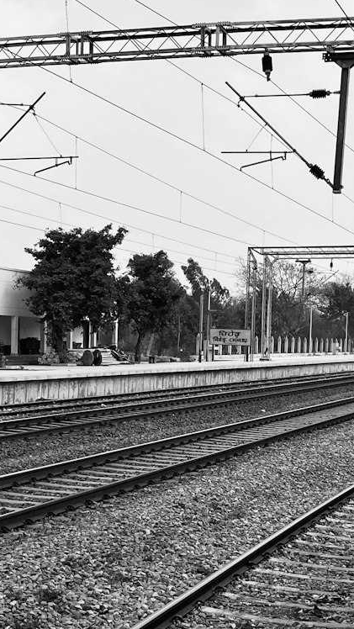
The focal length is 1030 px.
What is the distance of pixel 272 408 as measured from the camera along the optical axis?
2657cm

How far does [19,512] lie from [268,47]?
12.1m

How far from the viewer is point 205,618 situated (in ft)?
22.2

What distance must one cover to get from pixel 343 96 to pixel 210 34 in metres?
2.69

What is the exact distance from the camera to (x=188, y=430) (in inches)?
793

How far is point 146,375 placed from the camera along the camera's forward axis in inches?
1472

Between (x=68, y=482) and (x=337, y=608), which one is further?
(x=68, y=482)

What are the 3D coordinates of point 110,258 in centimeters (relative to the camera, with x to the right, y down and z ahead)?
(-370, -307, 5775)

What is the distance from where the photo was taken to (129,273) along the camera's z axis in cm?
6576

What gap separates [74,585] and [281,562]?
1910mm

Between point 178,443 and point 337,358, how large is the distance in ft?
165

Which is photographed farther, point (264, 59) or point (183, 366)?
point (183, 366)

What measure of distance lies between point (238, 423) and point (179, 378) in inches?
739

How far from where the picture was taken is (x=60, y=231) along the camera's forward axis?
5854cm

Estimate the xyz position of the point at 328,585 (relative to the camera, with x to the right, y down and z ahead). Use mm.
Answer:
(1168, 2095, 7771)

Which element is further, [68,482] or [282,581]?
[68,482]

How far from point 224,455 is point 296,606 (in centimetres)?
855

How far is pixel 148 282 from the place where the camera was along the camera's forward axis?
64437 millimetres

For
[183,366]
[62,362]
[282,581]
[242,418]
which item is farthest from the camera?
[62,362]

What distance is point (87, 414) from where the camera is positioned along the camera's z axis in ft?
75.0

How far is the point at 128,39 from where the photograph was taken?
19747 mm

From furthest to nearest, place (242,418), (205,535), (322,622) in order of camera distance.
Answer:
(242,418) > (205,535) > (322,622)

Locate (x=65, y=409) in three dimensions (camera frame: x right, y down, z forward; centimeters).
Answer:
(-268, 230, 2452)
